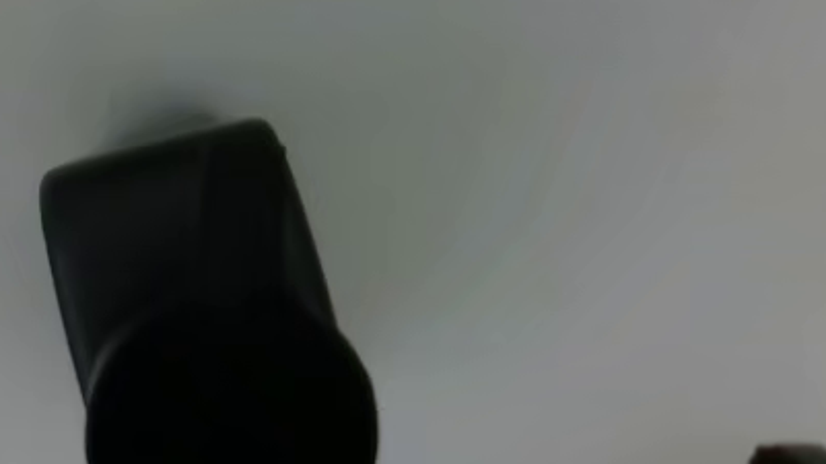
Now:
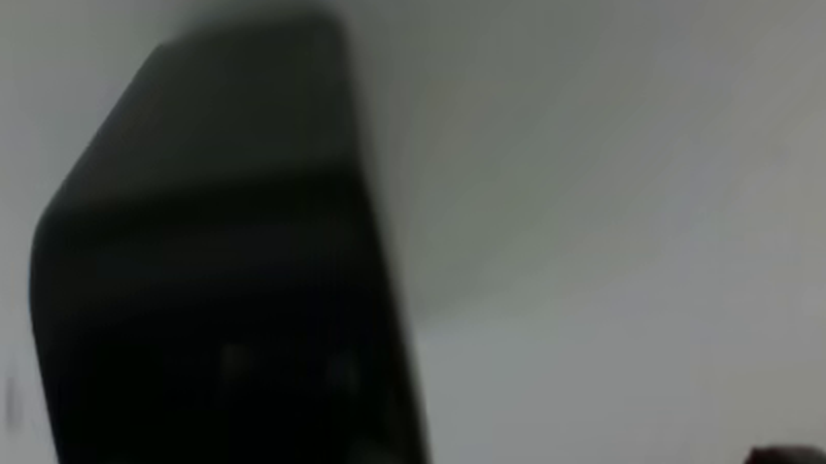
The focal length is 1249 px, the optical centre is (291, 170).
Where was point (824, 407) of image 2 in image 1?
[650, 398]
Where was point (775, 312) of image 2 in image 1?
[598, 322]
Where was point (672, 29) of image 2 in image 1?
[487, 104]
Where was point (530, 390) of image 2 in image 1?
[416, 409]
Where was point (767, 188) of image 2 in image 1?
[576, 222]
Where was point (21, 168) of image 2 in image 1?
out of view
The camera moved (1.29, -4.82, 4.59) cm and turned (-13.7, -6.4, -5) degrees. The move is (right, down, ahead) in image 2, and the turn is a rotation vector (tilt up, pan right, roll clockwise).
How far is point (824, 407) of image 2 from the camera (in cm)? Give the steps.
Same point in image 1: (650, 398)
Lens distortion: small
Corrected for the turn = (650, 398) rotated by (13.7, 6.4, 5) degrees = (790, 137)
Disparity in y = 137 - 407 = -270 px
Pixels from centre = 137 - 170 = -33 px
Depth = (focal length × move down - pixels from centre × move ahead) / disparity = (1249 × (-4.82) - (-33) × 4.59) / (-270) = (-6020.18 - (-151.47)) / (-270) = -5868.71 / (-270) = 21.7 cm
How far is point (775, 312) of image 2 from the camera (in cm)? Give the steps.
Same point in image 1: (598, 322)
Lens distortion: small
Corrected for the turn = (598, 322) rotated by (13.7, 6.4, 5) degrees = (748, 55)
Disparity in y = 55 - 312 = -257 px
Pixels from centre = 55 - 170 = -115 px
Depth = (focal length × move down - pixels from centre × move ahead) / disparity = (1249 × (-4.82) - (-115) × 4.59) / (-257) = (-6020.18 - (-527.85)) / (-257) = -5492.33 / (-257) = 21.4 cm
